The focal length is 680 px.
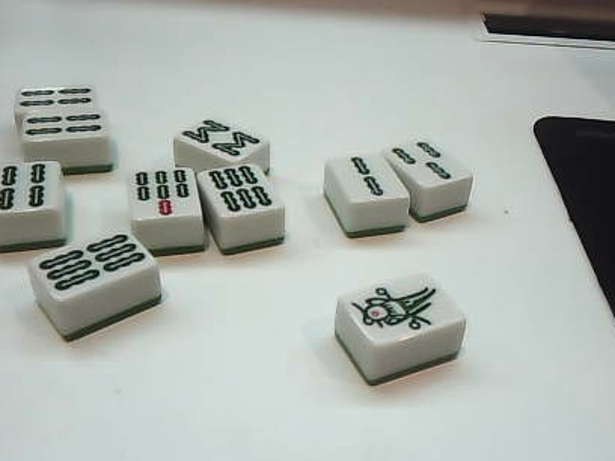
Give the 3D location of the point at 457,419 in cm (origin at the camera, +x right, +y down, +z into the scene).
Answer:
(5.6, 7.1, 25.3)

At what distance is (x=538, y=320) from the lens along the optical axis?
300 millimetres

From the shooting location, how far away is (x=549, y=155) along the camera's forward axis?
1.366 feet

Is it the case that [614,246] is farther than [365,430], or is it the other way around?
[614,246]

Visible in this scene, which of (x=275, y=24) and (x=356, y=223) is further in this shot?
(x=275, y=24)

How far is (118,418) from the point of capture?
0.247 m

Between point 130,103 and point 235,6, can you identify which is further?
point 235,6

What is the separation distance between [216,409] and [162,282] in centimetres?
7.7

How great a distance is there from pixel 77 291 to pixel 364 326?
112mm

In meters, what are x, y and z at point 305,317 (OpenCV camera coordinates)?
(-0.001, 0.037, 0.294)

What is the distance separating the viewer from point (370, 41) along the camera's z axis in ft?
1.830

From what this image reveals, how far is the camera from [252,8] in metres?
0.606

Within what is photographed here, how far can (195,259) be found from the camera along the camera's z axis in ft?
1.056

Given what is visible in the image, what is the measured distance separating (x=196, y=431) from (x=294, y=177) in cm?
17.8

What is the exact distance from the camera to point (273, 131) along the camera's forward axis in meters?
0.428

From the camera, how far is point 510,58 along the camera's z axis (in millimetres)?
544

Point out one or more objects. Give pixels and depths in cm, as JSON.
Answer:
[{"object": "bird design", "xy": [379, 314], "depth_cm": 26.6}]

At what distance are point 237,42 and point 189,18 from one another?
0.202 feet
